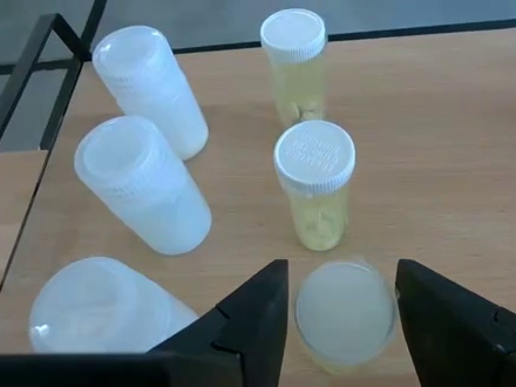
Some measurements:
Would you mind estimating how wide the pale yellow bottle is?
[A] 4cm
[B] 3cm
B

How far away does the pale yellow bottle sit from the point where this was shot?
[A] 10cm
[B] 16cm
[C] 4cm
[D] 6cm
A

